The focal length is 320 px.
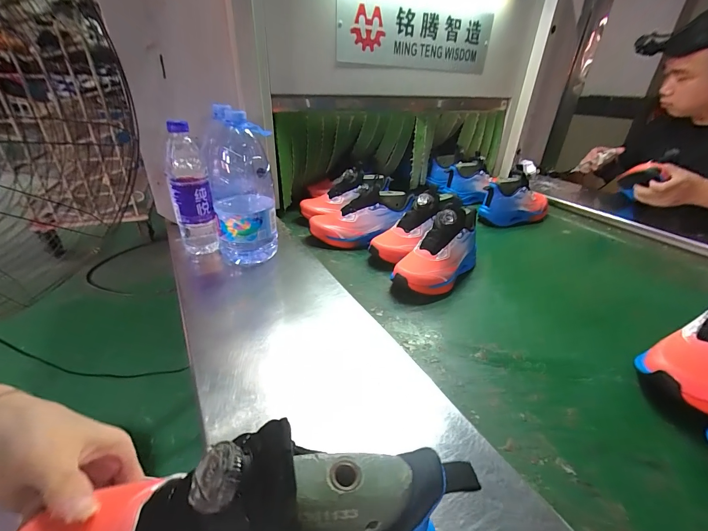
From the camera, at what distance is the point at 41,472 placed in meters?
0.20

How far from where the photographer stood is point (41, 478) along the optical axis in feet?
0.64

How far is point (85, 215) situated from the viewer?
1.88m

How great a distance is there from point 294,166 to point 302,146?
0.06 m

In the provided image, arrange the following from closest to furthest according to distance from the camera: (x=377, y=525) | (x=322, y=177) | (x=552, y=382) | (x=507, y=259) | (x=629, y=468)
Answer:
1. (x=377, y=525)
2. (x=629, y=468)
3. (x=552, y=382)
4. (x=507, y=259)
5. (x=322, y=177)

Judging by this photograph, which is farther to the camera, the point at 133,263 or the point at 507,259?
the point at 133,263

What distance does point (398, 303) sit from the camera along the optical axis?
55.1 cm

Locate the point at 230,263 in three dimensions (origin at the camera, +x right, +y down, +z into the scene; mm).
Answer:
(-223, -4, 584)

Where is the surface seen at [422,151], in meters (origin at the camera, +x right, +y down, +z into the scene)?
(0.200, -0.333, 0.943)

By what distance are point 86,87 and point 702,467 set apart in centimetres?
236.2

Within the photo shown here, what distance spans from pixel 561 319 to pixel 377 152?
710mm

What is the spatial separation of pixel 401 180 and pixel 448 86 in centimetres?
29.7

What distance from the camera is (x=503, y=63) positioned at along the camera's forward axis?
95.5 cm

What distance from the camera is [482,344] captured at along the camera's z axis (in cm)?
46.7

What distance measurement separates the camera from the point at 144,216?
2.01 m

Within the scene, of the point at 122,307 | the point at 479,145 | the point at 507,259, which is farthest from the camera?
the point at 122,307

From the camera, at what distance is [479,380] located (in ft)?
1.34

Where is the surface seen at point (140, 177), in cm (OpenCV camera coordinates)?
(-133.2, -55.1, 201.5)

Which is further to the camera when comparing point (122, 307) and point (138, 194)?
point (138, 194)

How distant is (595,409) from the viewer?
1.247ft

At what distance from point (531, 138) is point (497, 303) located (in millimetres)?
831

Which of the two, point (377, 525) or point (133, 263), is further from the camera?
point (133, 263)

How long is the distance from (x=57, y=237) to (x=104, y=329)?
746 millimetres
